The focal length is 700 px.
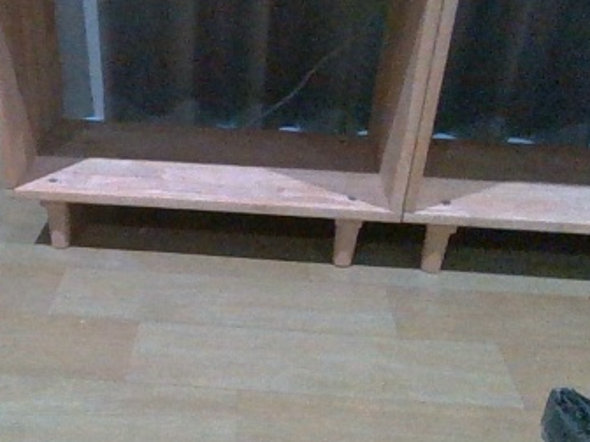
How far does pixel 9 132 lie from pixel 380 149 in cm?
58.7

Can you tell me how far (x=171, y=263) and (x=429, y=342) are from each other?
0.41 meters

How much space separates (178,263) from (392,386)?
1.317 feet

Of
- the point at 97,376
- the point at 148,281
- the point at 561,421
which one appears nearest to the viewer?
the point at 561,421

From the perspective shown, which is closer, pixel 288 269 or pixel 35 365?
pixel 35 365

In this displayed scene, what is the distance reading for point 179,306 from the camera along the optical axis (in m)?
1.02

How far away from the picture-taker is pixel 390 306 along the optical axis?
1068 millimetres

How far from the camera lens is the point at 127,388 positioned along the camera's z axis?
860 mm

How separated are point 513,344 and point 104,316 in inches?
22.80

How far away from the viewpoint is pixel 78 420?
31.58 inches

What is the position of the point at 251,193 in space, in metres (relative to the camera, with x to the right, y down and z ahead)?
(-0.069, -0.042, 1.104)

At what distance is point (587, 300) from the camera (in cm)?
113.3

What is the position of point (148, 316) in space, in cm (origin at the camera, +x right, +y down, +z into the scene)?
(-21.2, 13.8, 99.3)

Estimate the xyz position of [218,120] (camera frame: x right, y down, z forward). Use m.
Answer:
(-0.145, -0.189, 1.322)

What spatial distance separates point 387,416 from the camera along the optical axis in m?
0.86

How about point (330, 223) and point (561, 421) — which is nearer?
point (561, 421)

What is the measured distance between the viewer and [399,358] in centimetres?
96.3

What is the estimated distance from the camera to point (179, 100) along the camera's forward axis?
4.240 ft

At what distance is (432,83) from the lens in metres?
0.96

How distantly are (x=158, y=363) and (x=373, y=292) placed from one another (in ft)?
1.19

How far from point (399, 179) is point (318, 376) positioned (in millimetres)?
320

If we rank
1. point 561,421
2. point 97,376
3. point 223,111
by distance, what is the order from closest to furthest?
1. point 561,421
2. point 97,376
3. point 223,111

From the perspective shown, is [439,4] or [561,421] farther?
[439,4]
